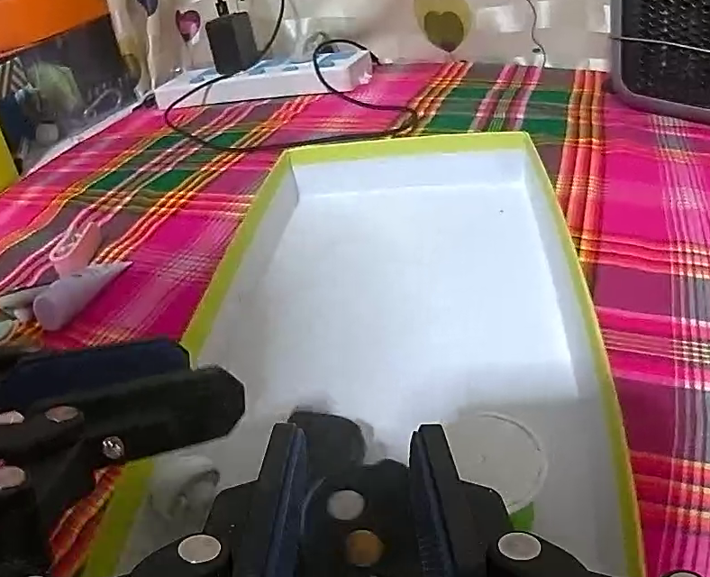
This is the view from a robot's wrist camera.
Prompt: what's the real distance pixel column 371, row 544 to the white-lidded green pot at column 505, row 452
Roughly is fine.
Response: About 4cm.

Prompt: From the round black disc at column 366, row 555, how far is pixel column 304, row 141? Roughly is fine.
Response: About 35cm.

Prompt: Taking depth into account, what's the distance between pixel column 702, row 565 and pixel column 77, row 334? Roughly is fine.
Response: About 30cm.

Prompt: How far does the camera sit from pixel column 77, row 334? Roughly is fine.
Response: About 28cm.

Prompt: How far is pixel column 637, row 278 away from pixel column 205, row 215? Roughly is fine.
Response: About 27cm.

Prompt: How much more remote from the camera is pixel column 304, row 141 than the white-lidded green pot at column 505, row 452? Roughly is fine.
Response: About 29cm.

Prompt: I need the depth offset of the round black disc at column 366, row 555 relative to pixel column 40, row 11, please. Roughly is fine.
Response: About -38cm.

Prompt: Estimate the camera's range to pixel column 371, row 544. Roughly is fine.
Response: About 14cm.

